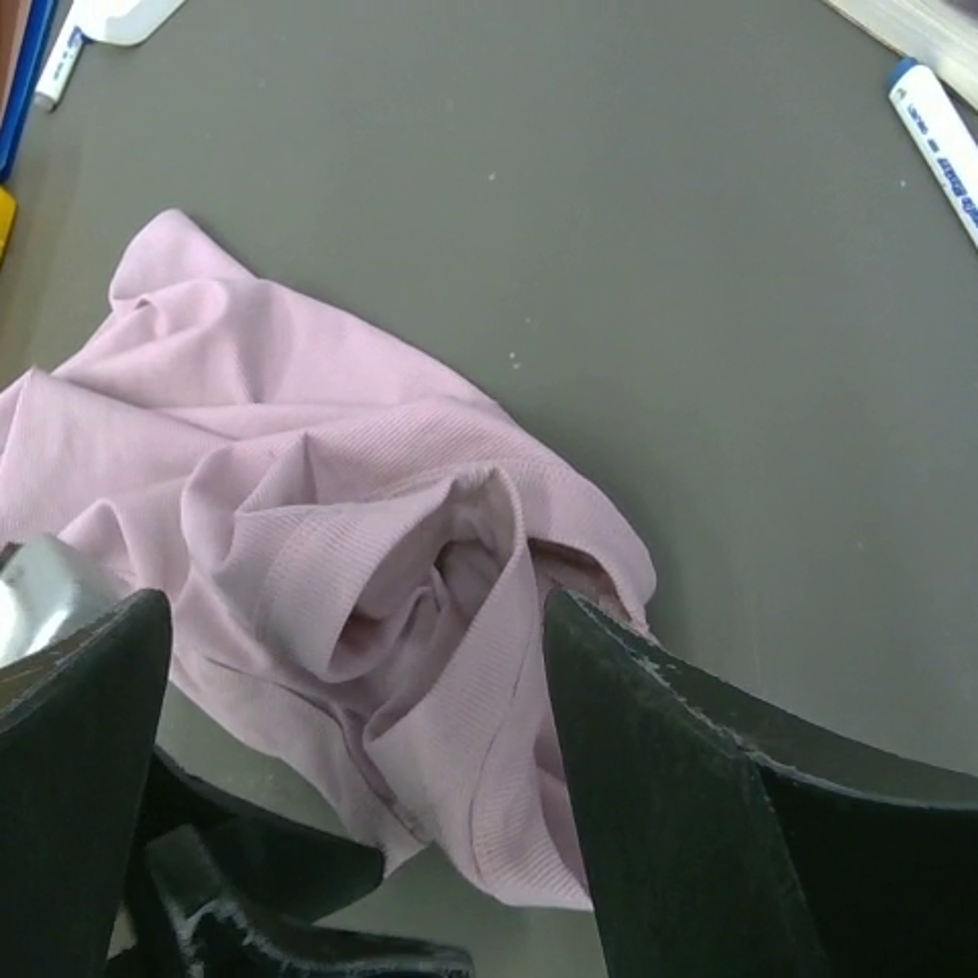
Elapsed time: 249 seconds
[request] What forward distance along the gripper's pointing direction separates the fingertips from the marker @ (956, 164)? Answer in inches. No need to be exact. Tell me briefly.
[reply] The marker @ (956, 164) is 6 inches ahead.
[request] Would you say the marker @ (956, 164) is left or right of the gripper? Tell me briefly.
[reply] From what I can see, right.
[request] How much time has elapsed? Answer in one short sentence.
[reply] The elapsed time is 249 seconds.
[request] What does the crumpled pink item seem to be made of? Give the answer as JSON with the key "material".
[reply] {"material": "fabric"}
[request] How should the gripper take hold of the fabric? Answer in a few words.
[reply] Gently pinch a raised fold.
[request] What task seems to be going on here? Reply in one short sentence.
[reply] The gripper seems to be about to pick up or move a crumpled pink cloth.
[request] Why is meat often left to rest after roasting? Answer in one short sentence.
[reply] Resting helps the meat keep its juices when it is cut.
